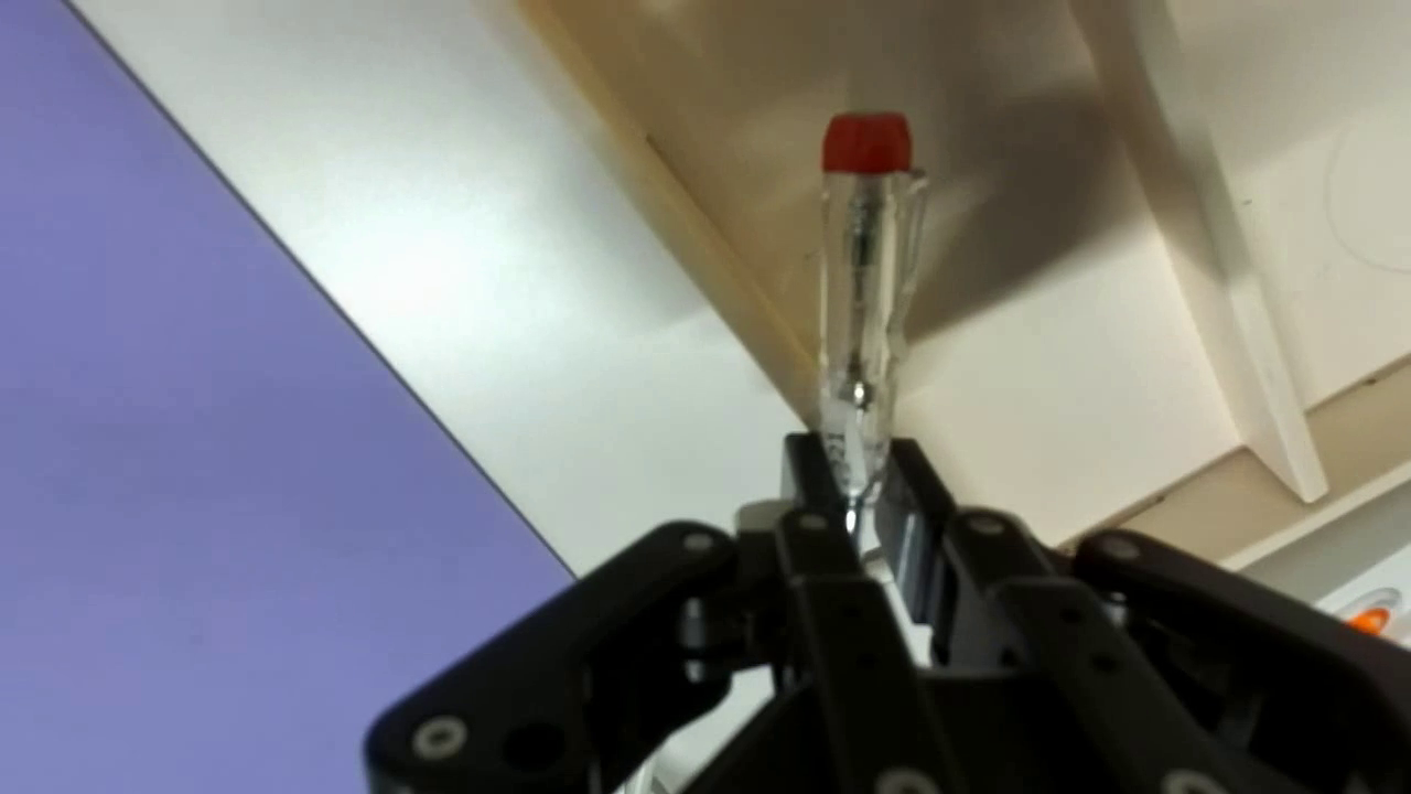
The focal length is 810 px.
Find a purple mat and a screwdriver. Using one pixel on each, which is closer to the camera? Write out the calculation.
Purple mat: pixel (222, 441), depth ~ 19.2 cm
Screwdriver: pixel (865, 288), depth ~ 15.0 cm
Depths: 15.0 < 19.2
Answer: screwdriver
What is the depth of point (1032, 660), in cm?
9.2
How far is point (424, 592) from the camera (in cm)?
22.5
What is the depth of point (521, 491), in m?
0.211
